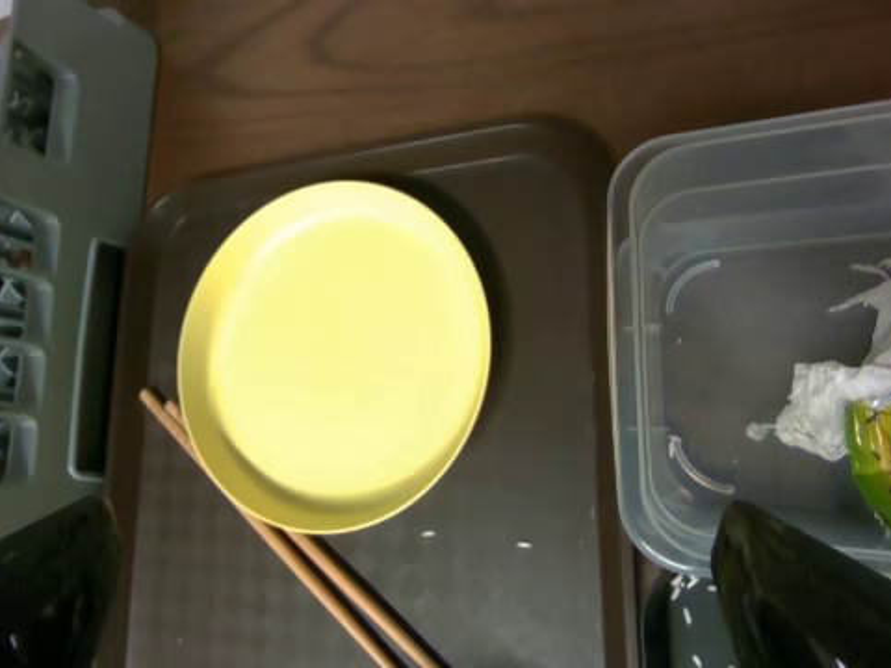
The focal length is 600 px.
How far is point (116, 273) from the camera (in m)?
0.392
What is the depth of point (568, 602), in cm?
26.8
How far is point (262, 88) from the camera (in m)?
0.393
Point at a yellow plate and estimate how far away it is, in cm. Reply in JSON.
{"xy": [336, 340], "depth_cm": 33.4}
